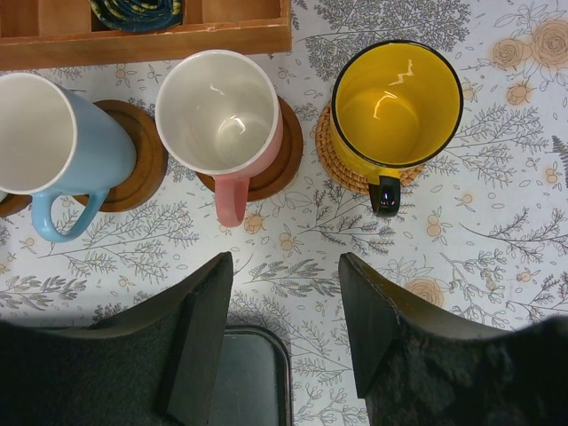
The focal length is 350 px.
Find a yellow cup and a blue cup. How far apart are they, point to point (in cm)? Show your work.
Yellow cup: at (397, 101), depth ≈ 31.2 cm
Blue cup: at (64, 146), depth ≈ 30.3 cm
Difference in the image plane ≈ 29.9 cm
Depth difference = 31.2 − 30.3 = 0.9 cm
Straight-line distance = √(difference in the image plane² + depth difference²) = √(29.9² + 0.9²) = 29.9 cm
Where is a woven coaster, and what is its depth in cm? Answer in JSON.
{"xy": [350, 179], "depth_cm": 32.3}
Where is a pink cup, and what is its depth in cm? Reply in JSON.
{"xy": [217, 108], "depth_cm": 29.8}
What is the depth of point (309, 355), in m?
0.33
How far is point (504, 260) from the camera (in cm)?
32.0
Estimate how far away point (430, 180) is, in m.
0.32
